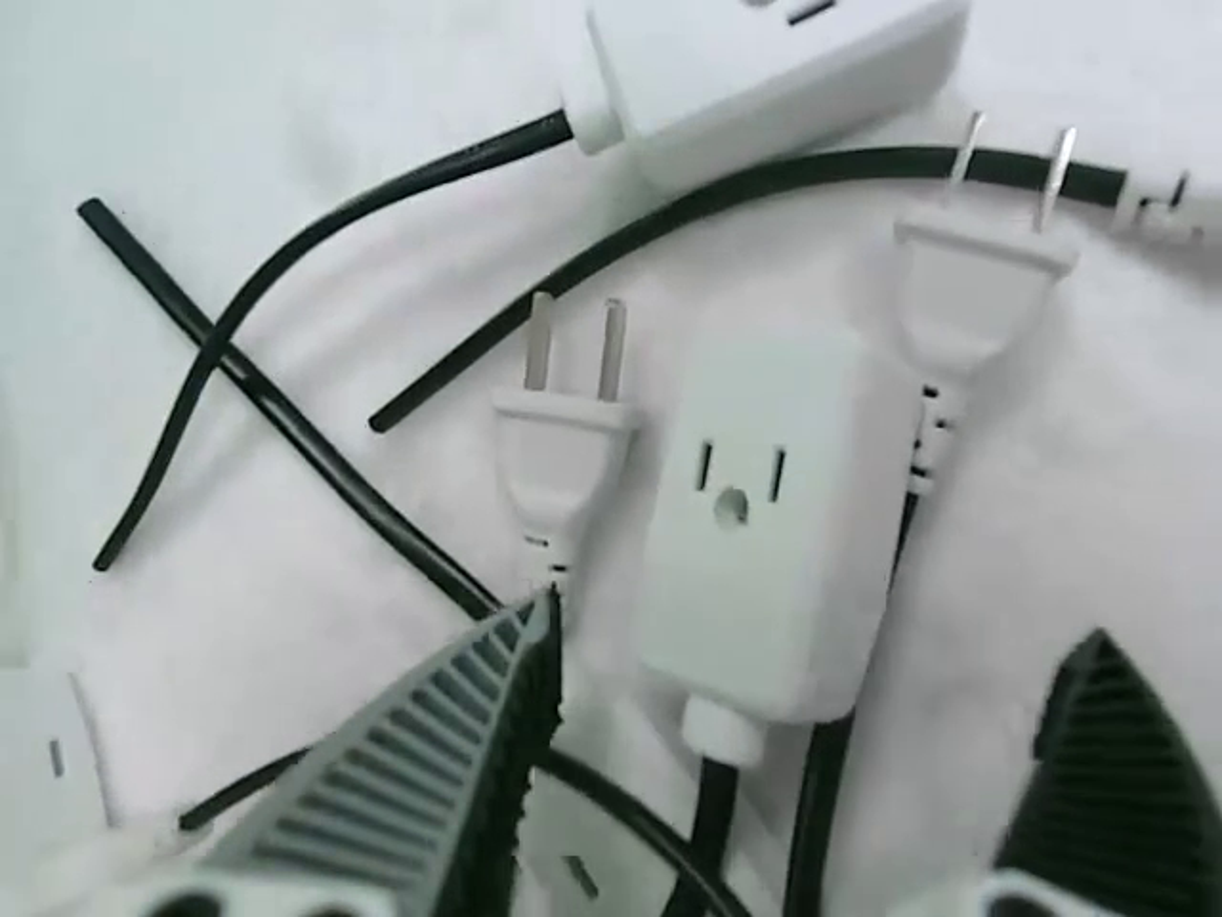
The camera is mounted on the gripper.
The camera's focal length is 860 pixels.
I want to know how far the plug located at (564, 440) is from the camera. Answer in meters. Depth: 0.134 meters.
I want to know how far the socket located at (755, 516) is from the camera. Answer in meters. Depth: 0.111 meters.
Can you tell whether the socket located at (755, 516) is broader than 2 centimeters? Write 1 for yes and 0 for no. 1
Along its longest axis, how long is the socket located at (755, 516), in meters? It's about 0.058 meters long.
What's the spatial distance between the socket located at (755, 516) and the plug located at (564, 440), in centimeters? Close to 3.6 centimeters.
